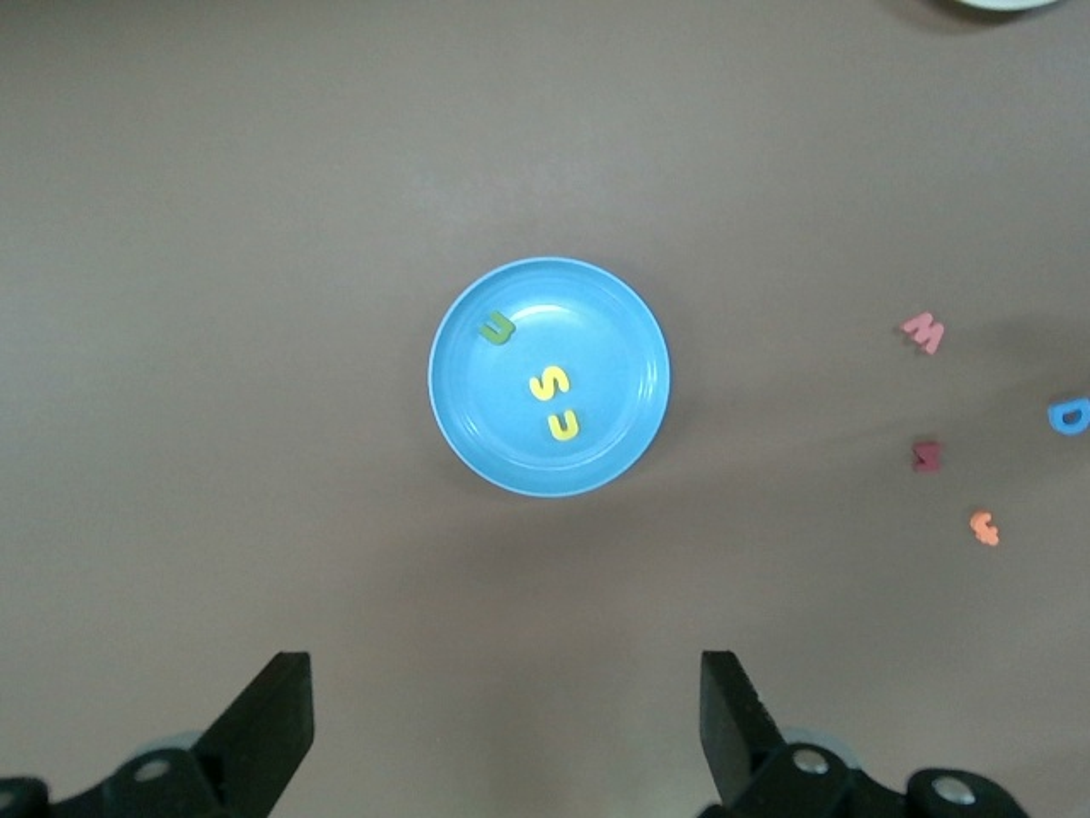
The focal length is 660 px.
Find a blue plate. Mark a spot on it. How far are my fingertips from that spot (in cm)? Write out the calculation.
Where the fingertips would meet: at (508, 666), depth ≈ 16.4 cm
Blue plate: at (550, 362), depth ≈ 55.6 cm
Forward = object depth − fingertip depth = 55.6 − 16.4 = 39.2 cm
Right of the fingertips ≈ 1.1 cm
Down from the fingertips ≈ -10.8 cm
Distance = √(forward² + right² + down²) = √(39.2² + 1.1² + (-10.8)²) = 40.7 cm
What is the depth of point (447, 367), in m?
0.55
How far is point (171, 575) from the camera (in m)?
0.59
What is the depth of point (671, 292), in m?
0.55
